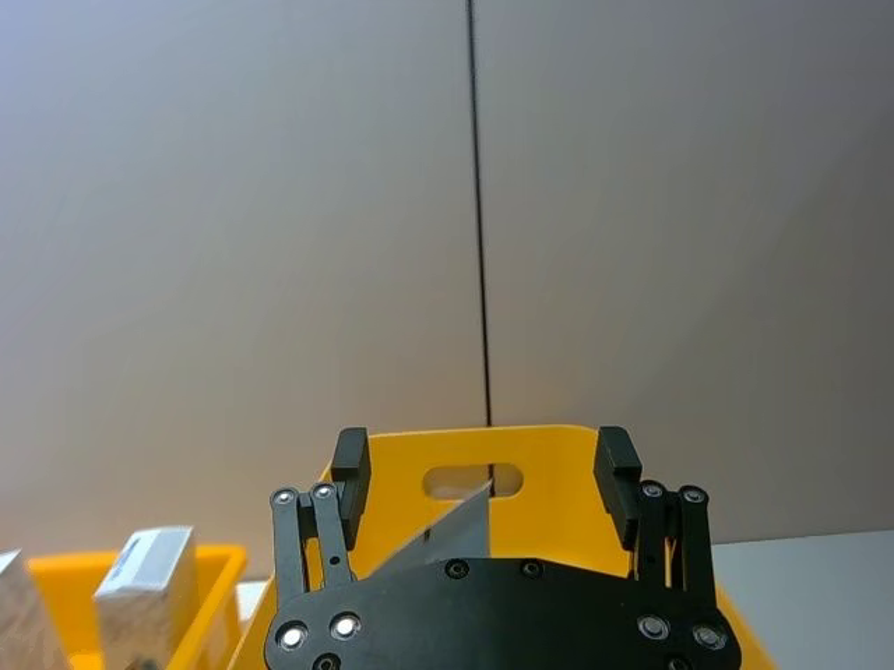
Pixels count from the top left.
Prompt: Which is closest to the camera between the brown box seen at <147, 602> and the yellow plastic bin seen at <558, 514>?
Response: the brown box

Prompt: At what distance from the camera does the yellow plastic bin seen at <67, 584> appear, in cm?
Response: 36.4 cm

